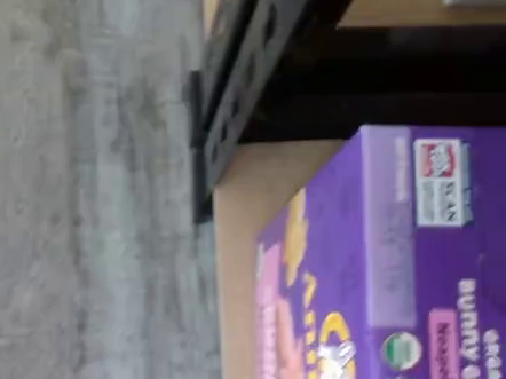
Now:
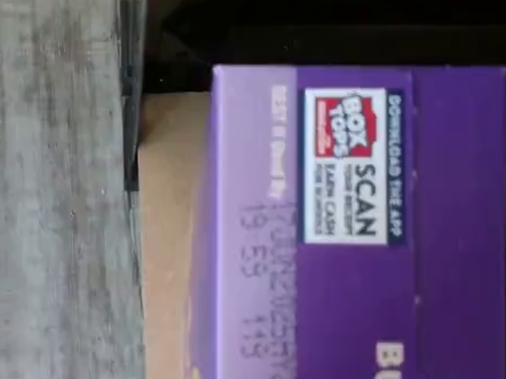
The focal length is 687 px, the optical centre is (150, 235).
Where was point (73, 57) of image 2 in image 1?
[150, 117]
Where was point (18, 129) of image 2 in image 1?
[106, 175]
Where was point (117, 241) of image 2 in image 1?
[187, 265]
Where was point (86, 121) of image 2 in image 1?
[161, 168]
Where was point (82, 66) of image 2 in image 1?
[157, 124]
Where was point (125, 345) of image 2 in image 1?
[195, 351]
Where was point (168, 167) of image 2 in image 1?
[238, 203]
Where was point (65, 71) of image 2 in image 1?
[144, 128]
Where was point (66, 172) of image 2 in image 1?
[145, 209]
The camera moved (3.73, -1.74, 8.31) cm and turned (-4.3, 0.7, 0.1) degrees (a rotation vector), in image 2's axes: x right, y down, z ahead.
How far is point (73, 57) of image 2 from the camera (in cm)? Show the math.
In image 1: (150, 117)
Lens distortion: small
With the camera's turn undone = (150, 117) rotated by (4.3, -0.7, -0.1) degrees = (141, 63)
Parallax in x = 141 − 73 = 68 px
Pixels from centre = 141 − 150 = -9 px
Depth = (focal length × move right − pixels from centre × move ahead) ÷ parallax = (687 × 3.73 − (-9) × 8.31) ÷ 68 = (2562.51 − (-74.79)) ÷ 68 = 2637.3 ÷ 68 = 38.8 cm
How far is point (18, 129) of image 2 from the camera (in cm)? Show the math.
In image 1: (106, 175)
Lens distortion: small
With the camera's turn undone = (106, 175) rotated by (4.3, -0.7, -0.1) degrees = (97, 123)
Parallax in x = 97 − 18 = 79 px
Pixels from centre = 97 − 150 = -53 px
Depth = (focal length × move right − pixels from centre × move ahead) ÷ parallax = (687 × 3.73 − (-53) × 8.31) ÷ 79 = (2562.51 − (-440.43)) ÷ 79 = 3002.94 ÷ 79 = 38.0 cm
